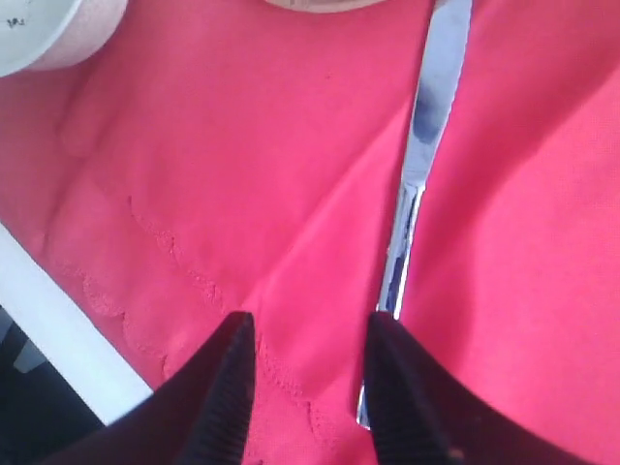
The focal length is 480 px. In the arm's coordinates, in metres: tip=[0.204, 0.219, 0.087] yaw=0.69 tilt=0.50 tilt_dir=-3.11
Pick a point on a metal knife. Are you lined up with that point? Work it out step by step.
Metal knife: at (449, 29)
Where the gripper would land: (394, 279)
Error right in the image ≈ 0.018 m
Error up in the image ≈ 0.108 m
Image right, in the arm's axes = (cos(yaw), sin(yaw)) = (cos(0.69), sin(0.69)) = (0.771, 0.637)
Image up, in the arm's axes = (-sin(yaw), cos(yaw)) = (-0.637, 0.771)
Move = error right × image right + error up × image up = 0.018 × (0.771, 0.637) + 0.108 × (-0.637, 0.771) = (-0.055, 0.095) m
Goal = tip + move = (0.204, 0.219) + (-0.055, 0.095) = (0.149, 0.314) m
Distance to move = √((-0.055)² + 0.095²) = 0.110 m
Lined up (within 0.02 m)? 0.110 ≥ 0.02, so no
